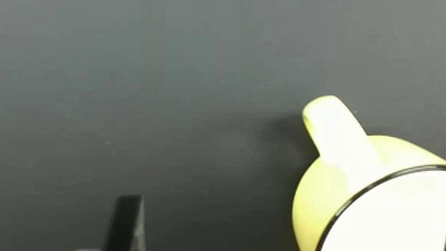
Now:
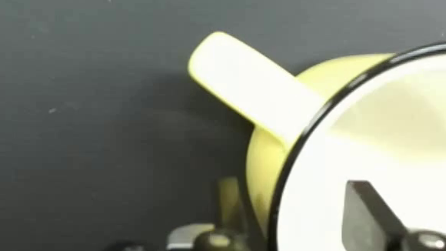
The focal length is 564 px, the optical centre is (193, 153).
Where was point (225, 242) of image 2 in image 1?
on the gripper
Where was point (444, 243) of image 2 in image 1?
on the gripper
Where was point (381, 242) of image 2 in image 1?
on the gripper
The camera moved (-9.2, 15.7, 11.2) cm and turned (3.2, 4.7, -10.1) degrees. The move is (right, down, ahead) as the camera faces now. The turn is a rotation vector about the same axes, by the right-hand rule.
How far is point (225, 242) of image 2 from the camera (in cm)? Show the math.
Match in image 1: it moves with the camera, so can't triangulate
Estimated depth: about 12.4 cm
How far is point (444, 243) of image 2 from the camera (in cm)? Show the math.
Match in image 1: it moves with the camera, so can't triangulate
Estimated depth: about 12.5 cm
